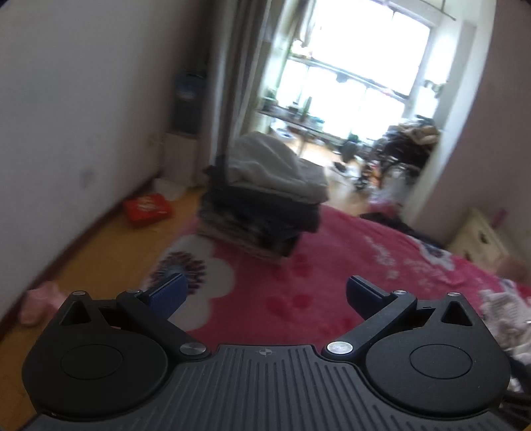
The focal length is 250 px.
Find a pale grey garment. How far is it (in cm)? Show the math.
Pixel: (261, 162)
Endpoints: (227, 154), (325, 177)
Size in pixels = √((325 − 227)² + (177 − 154)²) = 101 px
Actual size ≈ 22.0 cm
Distance from the camera = focal length × actual size / size in pixels = 250 × 22.0 / 101 = 54.5 cm
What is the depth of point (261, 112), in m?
1.89
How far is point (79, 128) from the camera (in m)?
0.72
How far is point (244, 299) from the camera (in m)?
0.46
